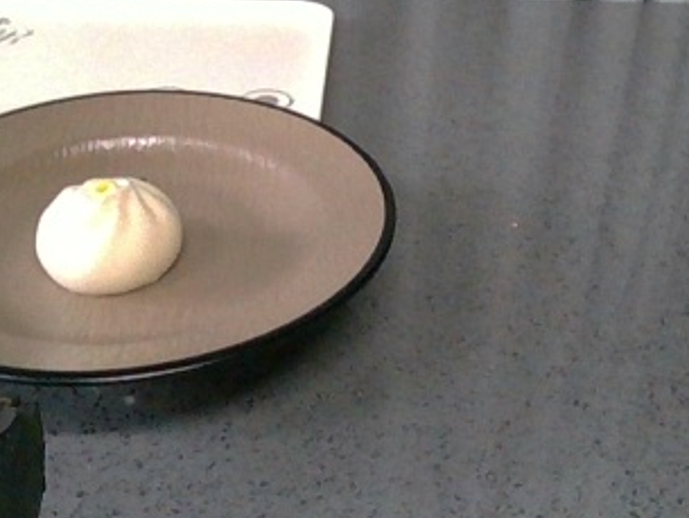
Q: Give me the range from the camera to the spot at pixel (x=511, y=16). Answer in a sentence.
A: The spot at pixel (x=511, y=16) has a depth from the camera of 73.2 cm.
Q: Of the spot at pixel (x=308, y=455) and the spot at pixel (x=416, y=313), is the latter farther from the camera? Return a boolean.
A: true
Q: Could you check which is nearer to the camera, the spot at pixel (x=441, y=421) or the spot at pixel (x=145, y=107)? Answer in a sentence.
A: For the spot at pixel (x=441, y=421) versus the spot at pixel (x=145, y=107), closer to the camera is the spot at pixel (x=441, y=421).
